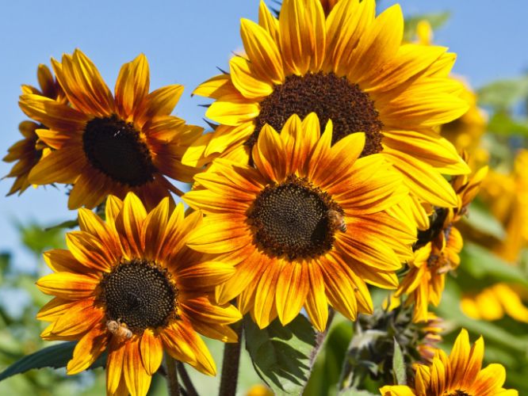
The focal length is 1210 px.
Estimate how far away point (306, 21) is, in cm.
67.2
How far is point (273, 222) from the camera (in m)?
0.658
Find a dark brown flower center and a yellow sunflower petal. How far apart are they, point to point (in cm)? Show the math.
Dark brown flower center: at (323, 104), depth ≈ 67.5 cm
Yellow sunflower petal: at (132, 86), depth ≈ 68.5 cm
Gap in the image plane ≈ 10.7 cm
Depth gap = 68.5 - 67.5 = 1.0 cm
Distance = sqrt(gap in the image plane^2 + depth gap^2) = sqrt(10.7^2 + 1.0^2) = 10.7 cm
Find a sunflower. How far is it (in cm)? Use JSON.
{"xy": [303, 224], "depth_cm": 65.8}
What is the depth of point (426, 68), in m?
0.674
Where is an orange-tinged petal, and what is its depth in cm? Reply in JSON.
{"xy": [316, 298], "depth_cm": 65.1}
